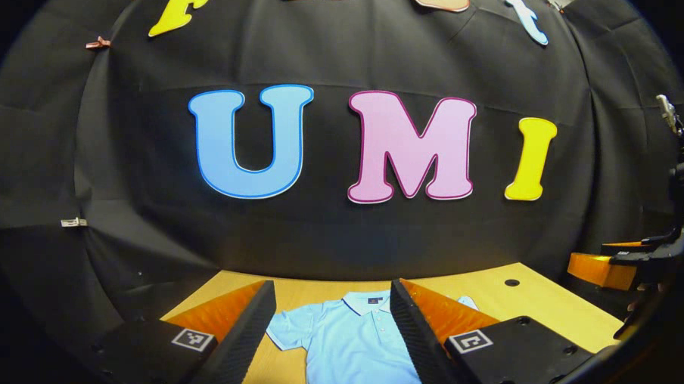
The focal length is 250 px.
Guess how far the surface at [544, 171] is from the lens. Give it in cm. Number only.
58.1
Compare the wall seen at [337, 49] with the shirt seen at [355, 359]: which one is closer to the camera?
shirt
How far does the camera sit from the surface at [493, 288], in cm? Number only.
58.2
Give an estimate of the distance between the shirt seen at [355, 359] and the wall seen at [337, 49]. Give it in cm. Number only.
78.4
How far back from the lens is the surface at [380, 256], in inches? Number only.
26.3
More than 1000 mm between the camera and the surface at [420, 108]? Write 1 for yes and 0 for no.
0
